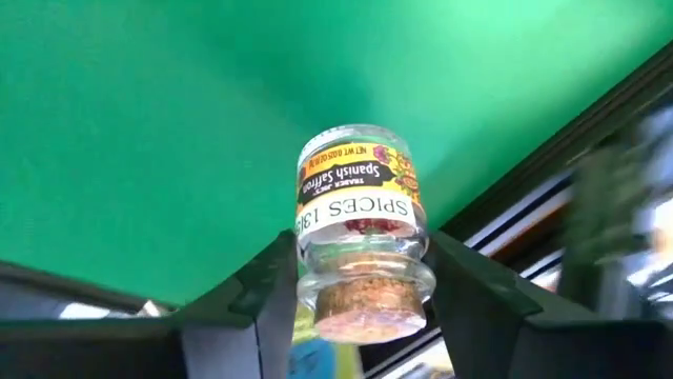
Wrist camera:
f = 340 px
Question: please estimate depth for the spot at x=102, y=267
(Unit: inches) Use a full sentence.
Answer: From the viewpoint of this photo, the spot at x=102, y=267 is 7.1 in away.

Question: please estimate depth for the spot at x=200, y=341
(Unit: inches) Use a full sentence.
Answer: From the viewpoint of this photo, the spot at x=200, y=341 is 1.4 in away.

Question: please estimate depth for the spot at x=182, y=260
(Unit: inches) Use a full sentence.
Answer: From the viewpoint of this photo, the spot at x=182, y=260 is 7.2 in away.

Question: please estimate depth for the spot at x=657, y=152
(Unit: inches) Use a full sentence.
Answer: From the viewpoint of this photo, the spot at x=657, y=152 is 5.5 in away.

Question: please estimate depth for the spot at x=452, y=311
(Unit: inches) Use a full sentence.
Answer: From the viewpoint of this photo, the spot at x=452, y=311 is 3.5 in away.

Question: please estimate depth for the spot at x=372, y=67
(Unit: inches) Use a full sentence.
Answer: From the viewpoint of this photo, the spot at x=372, y=67 is 5.0 in away.

